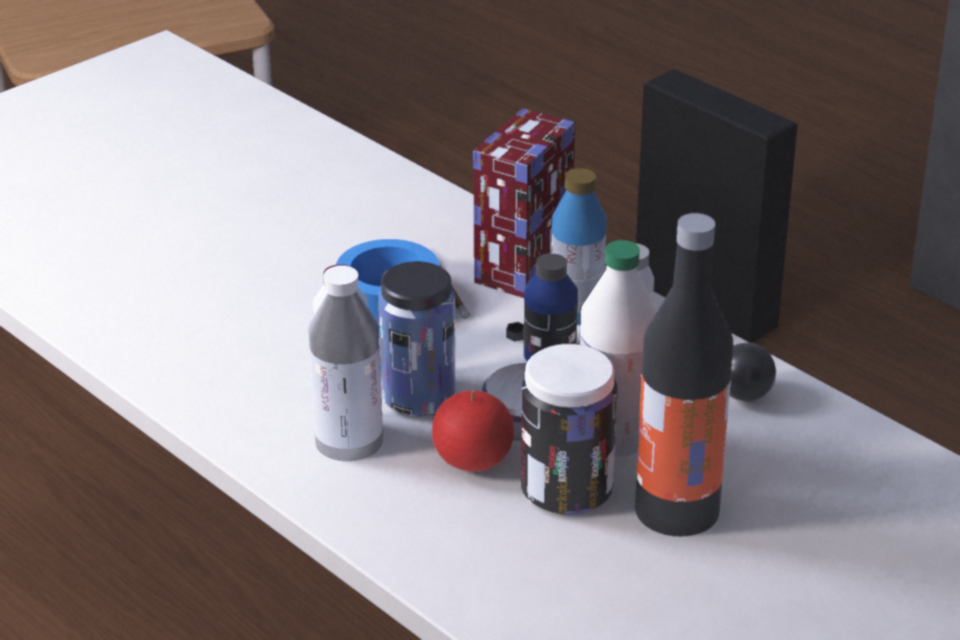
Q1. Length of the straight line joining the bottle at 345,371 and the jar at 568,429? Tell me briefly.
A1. I get 0.21 m.

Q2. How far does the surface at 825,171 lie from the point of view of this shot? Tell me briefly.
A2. Approximately 3.86 m.

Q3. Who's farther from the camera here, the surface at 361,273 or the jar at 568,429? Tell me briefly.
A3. I think the surface at 361,273.

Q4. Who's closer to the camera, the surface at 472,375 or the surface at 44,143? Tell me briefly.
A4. The closer one is the surface at 472,375.

